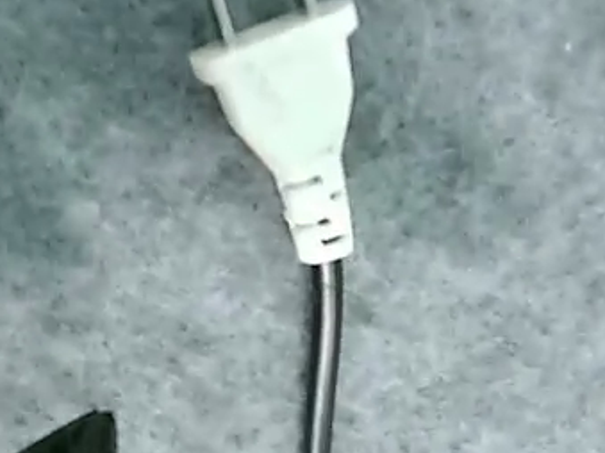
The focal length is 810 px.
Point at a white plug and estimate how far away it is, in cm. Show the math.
Pixel: (281, 75)
Endpoints: (207, 84), (351, 87)
Span in the image = √((351 - 207)² + (87 - 84)²) = 144 px
Physical span ≈ 2.2 cm
Distance = focal length · physical span / span in the image = 810 · 2.2 / 144 = 12.4 cm
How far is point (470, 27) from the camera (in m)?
0.134
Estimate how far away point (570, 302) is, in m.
0.153
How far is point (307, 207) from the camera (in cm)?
13.6
